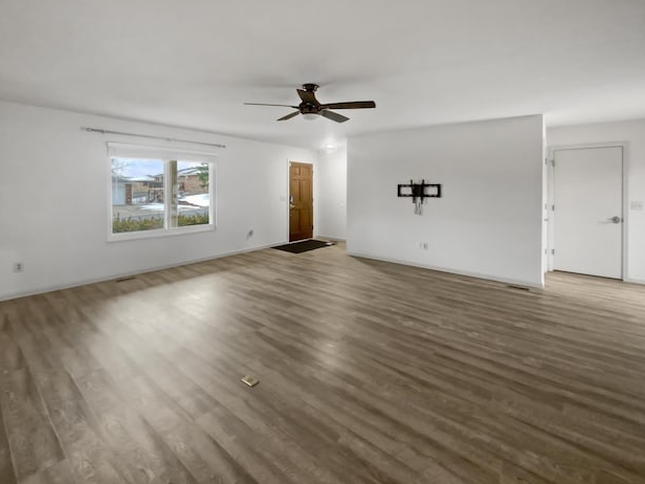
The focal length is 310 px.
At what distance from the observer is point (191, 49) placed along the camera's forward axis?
8.27 ft

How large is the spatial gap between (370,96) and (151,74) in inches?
93.0

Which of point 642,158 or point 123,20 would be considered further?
point 642,158

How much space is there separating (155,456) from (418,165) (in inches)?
220

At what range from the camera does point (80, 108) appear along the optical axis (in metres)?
4.25

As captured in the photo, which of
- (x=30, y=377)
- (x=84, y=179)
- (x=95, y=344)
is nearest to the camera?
(x=30, y=377)

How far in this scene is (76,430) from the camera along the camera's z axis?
1.85m

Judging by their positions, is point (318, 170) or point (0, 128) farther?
point (318, 170)

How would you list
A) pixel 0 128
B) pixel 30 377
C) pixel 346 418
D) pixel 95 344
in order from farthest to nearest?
pixel 0 128 → pixel 95 344 → pixel 30 377 → pixel 346 418

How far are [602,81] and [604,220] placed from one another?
2931mm

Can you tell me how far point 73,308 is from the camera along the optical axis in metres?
3.78

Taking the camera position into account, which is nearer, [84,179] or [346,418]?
[346,418]

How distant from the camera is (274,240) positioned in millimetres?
7855

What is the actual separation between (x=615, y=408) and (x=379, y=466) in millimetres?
1710

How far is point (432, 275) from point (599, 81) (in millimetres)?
3269

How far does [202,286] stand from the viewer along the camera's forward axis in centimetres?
468

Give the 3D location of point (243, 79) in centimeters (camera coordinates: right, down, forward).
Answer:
(-81, -166, 316)

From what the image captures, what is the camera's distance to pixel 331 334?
314cm

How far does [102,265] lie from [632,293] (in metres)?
7.91

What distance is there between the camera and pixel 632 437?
1.84 metres

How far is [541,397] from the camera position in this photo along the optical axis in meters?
2.19

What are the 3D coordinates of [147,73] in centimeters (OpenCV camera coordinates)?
(-172, -165, 304)

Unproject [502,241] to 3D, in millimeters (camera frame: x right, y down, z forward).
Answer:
(2873, -8, 5005)
